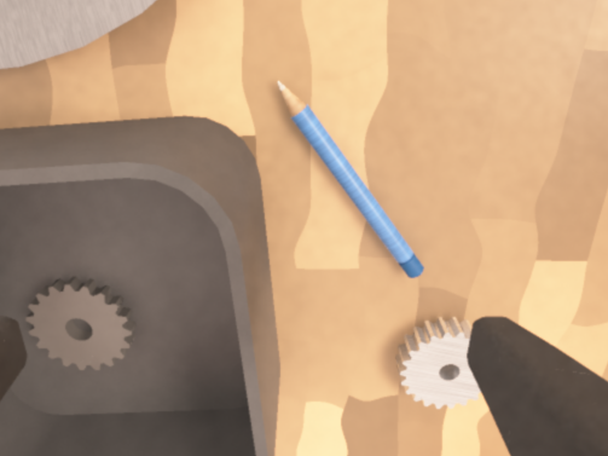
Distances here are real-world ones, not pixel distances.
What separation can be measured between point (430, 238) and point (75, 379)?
185mm

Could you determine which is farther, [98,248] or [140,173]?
[98,248]

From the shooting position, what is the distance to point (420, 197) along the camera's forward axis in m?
0.19

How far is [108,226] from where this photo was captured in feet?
0.64

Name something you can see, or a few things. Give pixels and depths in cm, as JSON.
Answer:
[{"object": "gear", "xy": [90, 309], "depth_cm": 20.2}, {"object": "bin", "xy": [166, 265], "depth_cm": 20.2}, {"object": "pen", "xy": [351, 183], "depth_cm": 18.2}]

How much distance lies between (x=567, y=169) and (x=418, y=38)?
8.0 centimetres

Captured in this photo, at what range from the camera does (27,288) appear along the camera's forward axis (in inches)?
8.13

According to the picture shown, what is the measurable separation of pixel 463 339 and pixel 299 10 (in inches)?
5.90

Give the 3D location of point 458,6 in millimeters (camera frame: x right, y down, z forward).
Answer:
(53, -76, 165)

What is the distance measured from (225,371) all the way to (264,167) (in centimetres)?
10.5

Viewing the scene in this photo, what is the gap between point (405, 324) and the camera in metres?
0.22

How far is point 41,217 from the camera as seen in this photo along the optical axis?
7.58 inches

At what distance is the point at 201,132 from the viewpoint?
160 millimetres

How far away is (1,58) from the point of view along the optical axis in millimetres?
156

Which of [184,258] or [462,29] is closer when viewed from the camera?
[462,29]

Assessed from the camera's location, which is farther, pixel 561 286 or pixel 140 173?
pixel 561 286

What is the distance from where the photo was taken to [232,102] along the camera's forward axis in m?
0.18

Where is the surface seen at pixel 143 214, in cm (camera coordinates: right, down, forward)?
(-6.7, -0.6, 19.2)
